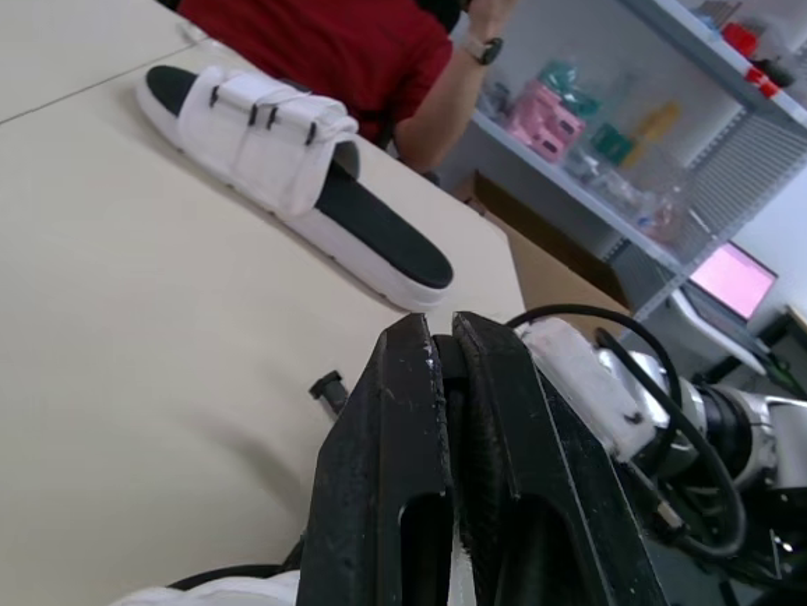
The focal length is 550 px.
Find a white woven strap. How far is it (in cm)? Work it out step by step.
Pixel: (270, 136)
Endpoints: (188, 94), (327, 168)
Size in the image = sqrt((327 - 188)^2 + (168 - 94)^2) = 157 px
Actual size ≈ 10.1 cm
Depth = focal length * actual size / size in the image = 550 * 10.1 / 157 = 35.4 cm
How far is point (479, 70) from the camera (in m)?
0.824
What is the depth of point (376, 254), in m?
0.375
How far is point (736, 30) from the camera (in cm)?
124.2
